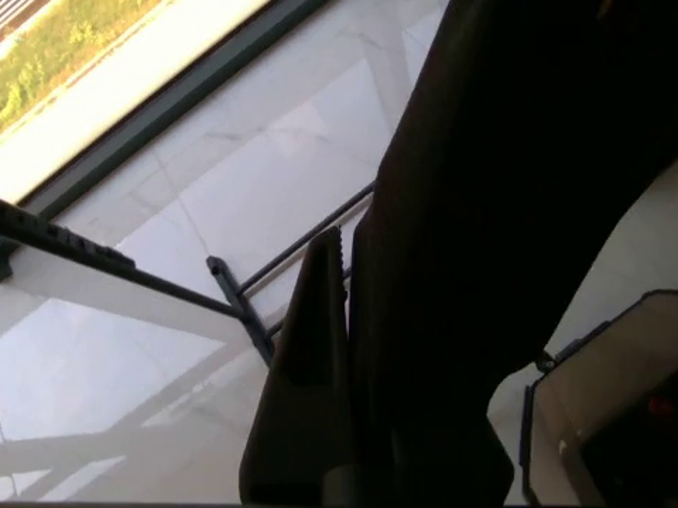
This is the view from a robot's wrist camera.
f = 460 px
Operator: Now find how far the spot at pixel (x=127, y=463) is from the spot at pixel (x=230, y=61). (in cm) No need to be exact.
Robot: 90 centimeters.
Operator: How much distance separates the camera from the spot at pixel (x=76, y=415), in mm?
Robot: 968 millimeters.
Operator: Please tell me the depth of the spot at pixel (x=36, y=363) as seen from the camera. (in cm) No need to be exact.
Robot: 102 centimeters.
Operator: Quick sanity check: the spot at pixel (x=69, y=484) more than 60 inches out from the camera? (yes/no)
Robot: No.
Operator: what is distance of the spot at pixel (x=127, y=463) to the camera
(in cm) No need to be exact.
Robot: 91 centimeters.
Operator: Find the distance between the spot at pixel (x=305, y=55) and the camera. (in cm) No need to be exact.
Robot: 105 centimeters.
